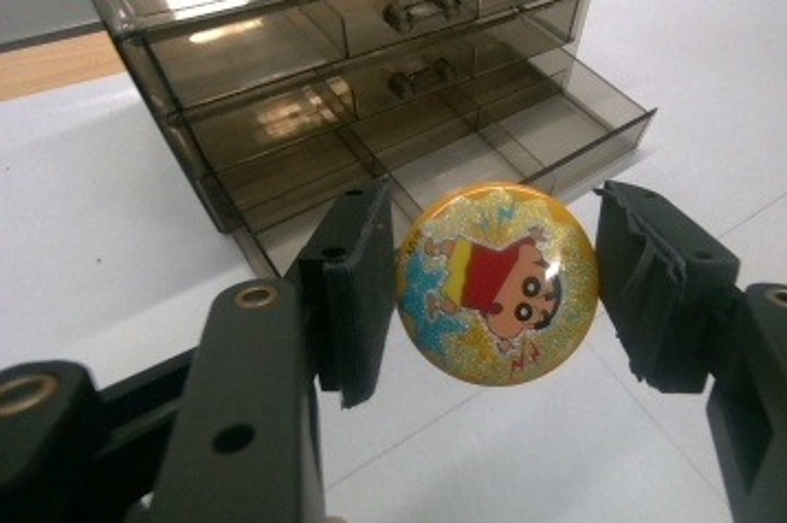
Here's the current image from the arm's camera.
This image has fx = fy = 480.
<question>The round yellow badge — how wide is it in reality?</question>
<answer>I'd say 4.5 cm.</answer>
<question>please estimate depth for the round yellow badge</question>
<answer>About 10.3 cm.</answer>
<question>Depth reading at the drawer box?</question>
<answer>The camera is 22.4 cm from the drawer box.</answer>
